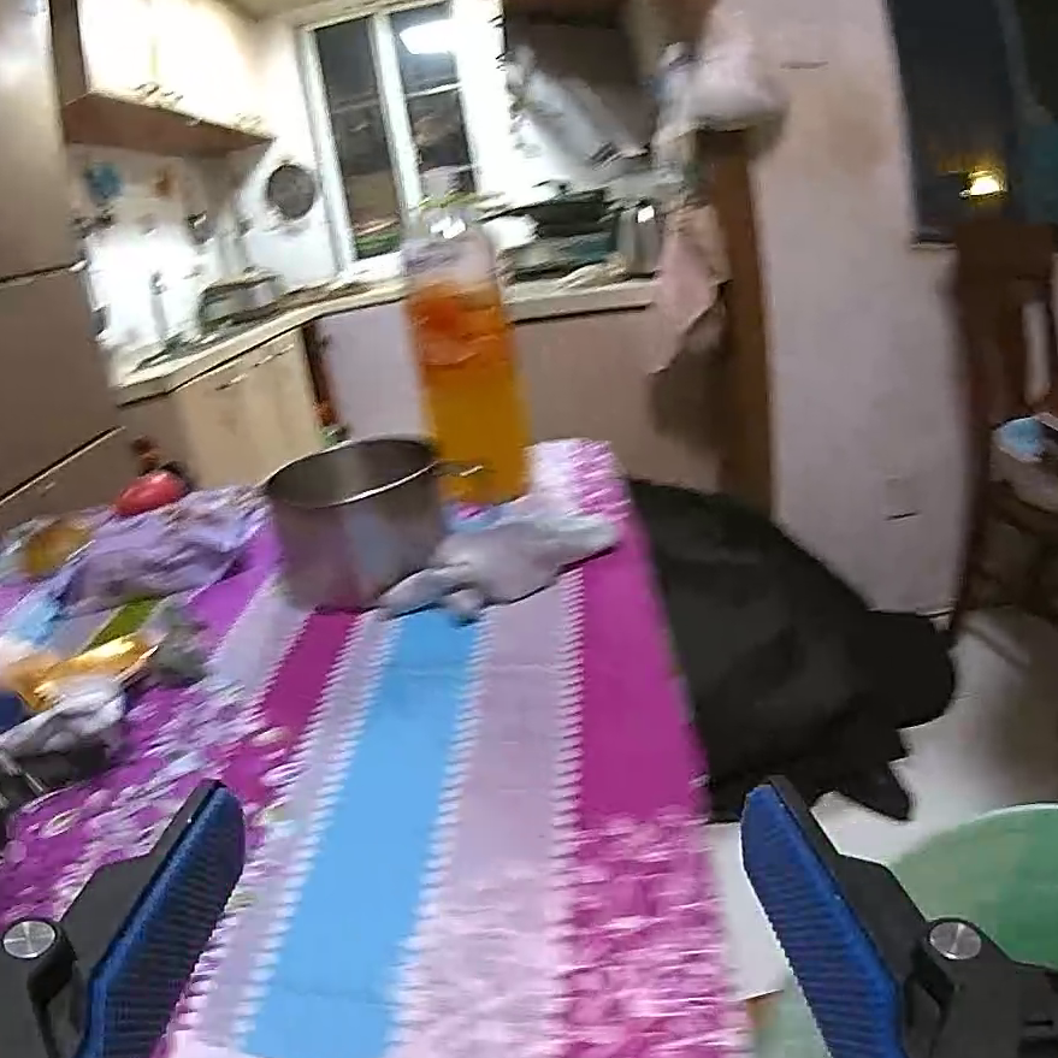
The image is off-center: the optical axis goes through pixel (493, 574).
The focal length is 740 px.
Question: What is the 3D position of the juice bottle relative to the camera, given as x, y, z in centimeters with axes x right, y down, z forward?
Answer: (-2.9, -21.9, 58.5)

